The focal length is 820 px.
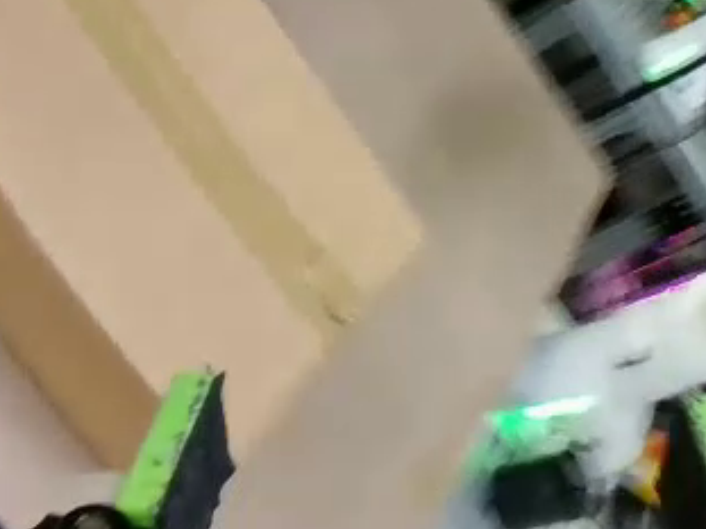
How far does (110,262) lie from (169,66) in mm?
131

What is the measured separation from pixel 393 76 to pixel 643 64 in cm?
112.6

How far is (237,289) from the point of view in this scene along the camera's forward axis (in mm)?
446

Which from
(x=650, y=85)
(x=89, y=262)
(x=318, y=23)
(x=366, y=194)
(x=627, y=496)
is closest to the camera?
(x=89, y=262)

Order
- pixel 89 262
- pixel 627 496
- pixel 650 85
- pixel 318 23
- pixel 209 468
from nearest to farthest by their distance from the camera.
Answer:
1. pixel 209 468
2. pixel 89 262
3. pixel 318 23
4. pixel 627 496
5. pixel 650 85

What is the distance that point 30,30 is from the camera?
0.402 meters

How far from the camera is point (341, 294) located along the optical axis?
19.51 inches

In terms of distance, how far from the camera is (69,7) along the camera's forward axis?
1.391ft

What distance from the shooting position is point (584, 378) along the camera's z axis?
89.9 centimetres

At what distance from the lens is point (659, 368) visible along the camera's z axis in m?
0.847

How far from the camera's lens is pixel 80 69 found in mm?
417

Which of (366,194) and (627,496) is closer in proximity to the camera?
(366,194)

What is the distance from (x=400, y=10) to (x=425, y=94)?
0.338 ft

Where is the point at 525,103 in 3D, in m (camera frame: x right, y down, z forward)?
(0.203, -0.189, 0.945)

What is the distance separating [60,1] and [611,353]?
0.686 m

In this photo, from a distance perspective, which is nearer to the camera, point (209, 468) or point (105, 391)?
point (209, 468)

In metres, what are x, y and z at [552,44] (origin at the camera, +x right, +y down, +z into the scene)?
(0.470, -0.517, 1.861)

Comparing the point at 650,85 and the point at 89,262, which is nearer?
the point at 89,262

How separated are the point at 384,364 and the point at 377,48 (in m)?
0.324

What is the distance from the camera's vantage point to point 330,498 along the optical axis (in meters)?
0.559

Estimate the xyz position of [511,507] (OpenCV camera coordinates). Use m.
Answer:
(0.167, 0.263, 0.853)

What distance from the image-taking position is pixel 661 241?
1.924 metres

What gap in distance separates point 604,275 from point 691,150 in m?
0.423
